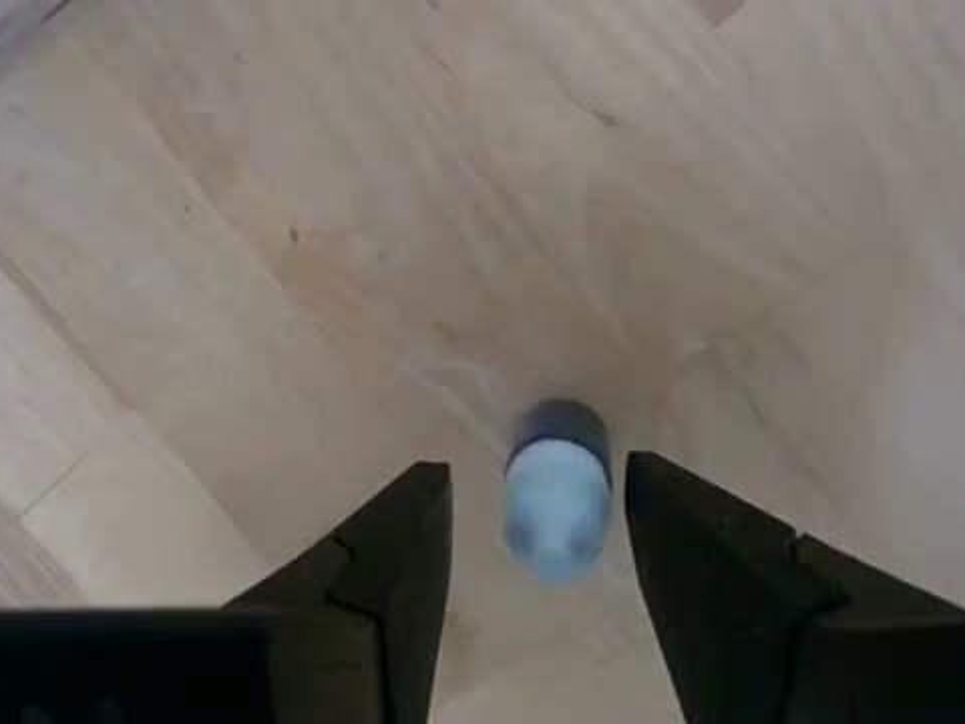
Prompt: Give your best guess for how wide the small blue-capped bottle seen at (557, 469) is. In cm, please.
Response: 1.7

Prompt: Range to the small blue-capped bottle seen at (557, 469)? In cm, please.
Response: 10.2

